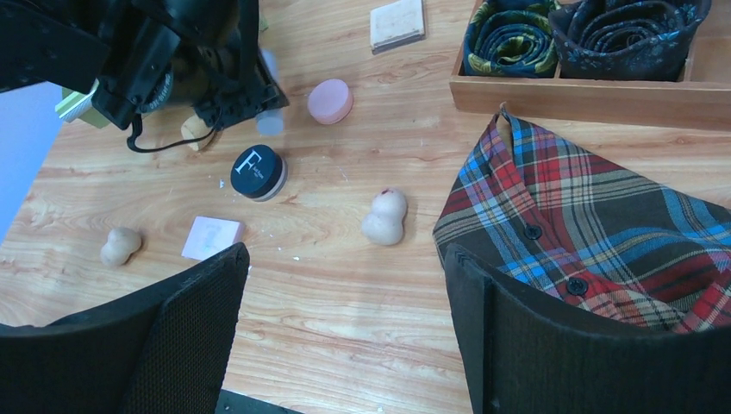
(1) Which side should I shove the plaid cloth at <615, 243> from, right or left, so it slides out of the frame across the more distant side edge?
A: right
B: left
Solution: A
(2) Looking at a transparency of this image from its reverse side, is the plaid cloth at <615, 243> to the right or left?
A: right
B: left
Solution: B
